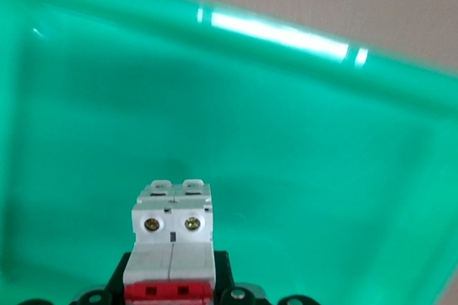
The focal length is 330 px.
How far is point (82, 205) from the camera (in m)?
0.24
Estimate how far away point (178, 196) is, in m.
0.16
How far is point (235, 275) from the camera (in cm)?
24.8
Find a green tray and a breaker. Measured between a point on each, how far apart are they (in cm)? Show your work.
Green tray: pixel (92, 86), depth: about 21.4 cm
Breaker: pixel (169, 274), depth: about 12.6 cm
Gap in the image plane: about 10.8 cm
Depth gap = 21.4 - 12.6 = 8.8 cm
Straight-line distance = sqrt(gap in the image plane^2 + depth gap^2) = sqrt(10.8^2 + 8.8^2) = 13.9 cm
